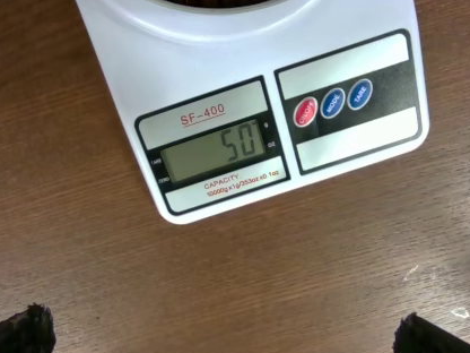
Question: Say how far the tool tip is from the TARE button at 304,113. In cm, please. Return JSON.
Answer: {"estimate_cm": 12.7}

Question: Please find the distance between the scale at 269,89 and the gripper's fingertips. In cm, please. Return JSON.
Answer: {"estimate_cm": 12.6}

